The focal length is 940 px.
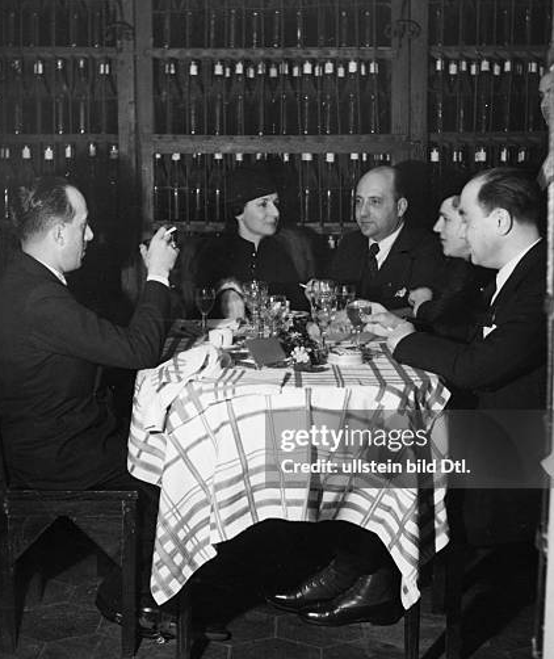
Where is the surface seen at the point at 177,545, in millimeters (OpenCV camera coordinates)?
(-282, 613, 2662)

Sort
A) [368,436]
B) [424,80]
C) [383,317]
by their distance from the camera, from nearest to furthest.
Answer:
[368,436] → [383,317] → [424,80]

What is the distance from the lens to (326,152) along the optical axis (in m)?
5.25

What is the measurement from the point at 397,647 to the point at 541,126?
3.37 metres

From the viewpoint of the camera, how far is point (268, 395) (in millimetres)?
2546

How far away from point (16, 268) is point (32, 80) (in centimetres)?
274

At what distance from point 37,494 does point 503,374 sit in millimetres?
1454

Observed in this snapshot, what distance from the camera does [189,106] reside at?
5331 mm

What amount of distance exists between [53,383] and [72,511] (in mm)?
391

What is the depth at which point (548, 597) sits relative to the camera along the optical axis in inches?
70.4

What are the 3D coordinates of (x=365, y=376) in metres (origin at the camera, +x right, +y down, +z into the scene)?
(0.25, 0.13, 2.70)

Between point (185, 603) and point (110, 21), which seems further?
point (110, 21)

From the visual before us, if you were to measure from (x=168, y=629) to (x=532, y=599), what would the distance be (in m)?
1.26

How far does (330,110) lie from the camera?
5.33 m

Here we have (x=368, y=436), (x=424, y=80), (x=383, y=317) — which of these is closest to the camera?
(x=368, y=436)

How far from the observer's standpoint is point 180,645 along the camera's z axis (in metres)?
2.71

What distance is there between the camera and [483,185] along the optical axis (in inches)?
122

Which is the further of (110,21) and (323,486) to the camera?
(110,21)

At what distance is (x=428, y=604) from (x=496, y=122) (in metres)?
3.06

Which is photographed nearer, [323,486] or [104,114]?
[323,486]

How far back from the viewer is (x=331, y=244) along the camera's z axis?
5341 mm

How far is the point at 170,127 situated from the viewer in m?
5.31

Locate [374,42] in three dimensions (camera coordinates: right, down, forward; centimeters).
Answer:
(54, -159, 517)
